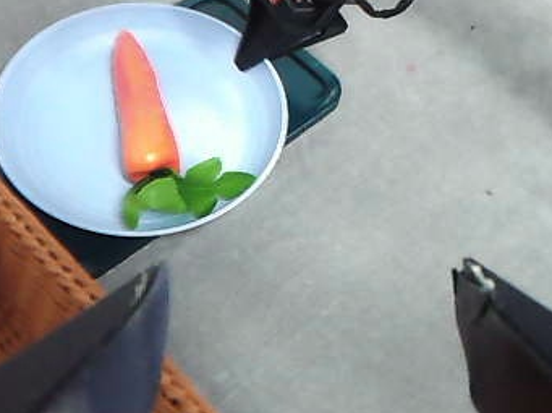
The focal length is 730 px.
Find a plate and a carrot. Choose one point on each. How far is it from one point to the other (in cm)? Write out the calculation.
Plate: pixel (52, 107), depth ≈ 54.4 cm
Carrot: pixel (146, 135), depth ≈ 50.3 cm
Difference in the image plane ≈ 8.1 cm
Depth difference = 54.4 - 50.3 = 4.1 cm
Straight-line distance = √(difference in the image plane² + depth difference²) = √(8.1² + 4.1²) = 9.1 cm
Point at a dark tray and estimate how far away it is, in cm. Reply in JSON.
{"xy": [311, 86], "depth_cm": 61.2}
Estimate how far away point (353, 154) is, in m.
0.58
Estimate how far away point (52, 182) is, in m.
0.50
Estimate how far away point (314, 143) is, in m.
0.58
